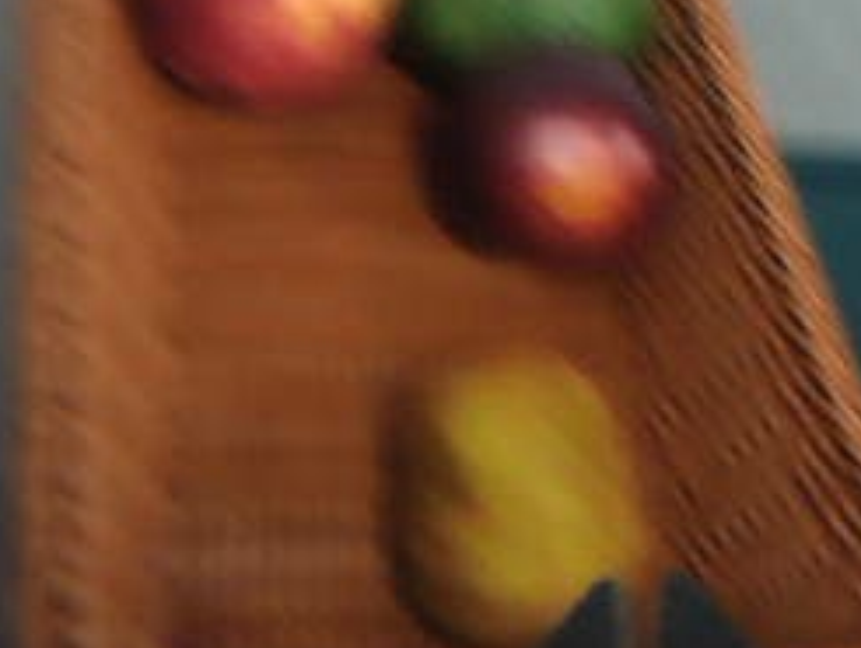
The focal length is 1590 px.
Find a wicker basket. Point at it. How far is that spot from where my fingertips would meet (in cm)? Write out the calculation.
Where the fingertips would meet: pixel (658, 625), depth ≈ 12.3 cm
Wicker basket: pixel (236, 274), depth ≈ 41.5 cm
Forward = object depth - fingertip depth = 41.5 - 12.3 = 29.2 cm
Right of the fingertips ≈ -10.8 cm
Down from the fingertips ≈ -2.1 cm
Straight-line distance = sqrt(forward^2 + right^2 + down^2) = sqrt(29.2^2 + (-10.8)^2 + (-2.1)^2) = 31.2 cm
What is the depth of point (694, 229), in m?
0.445
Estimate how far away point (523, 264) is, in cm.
45.3
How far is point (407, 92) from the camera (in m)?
0.481
